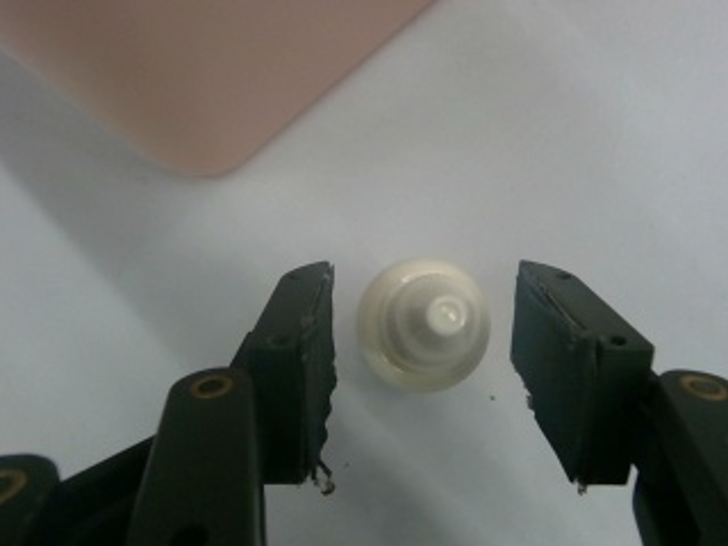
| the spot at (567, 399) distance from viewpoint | 7.8 centimetres |
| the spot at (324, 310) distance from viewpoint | 9.0 centimetres |
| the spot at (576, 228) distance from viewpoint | 16.3 centimetres |
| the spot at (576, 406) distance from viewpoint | 7.5 centimetres |
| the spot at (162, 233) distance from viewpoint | 16.7 centimetres |
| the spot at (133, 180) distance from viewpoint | 16.9 centimetres |
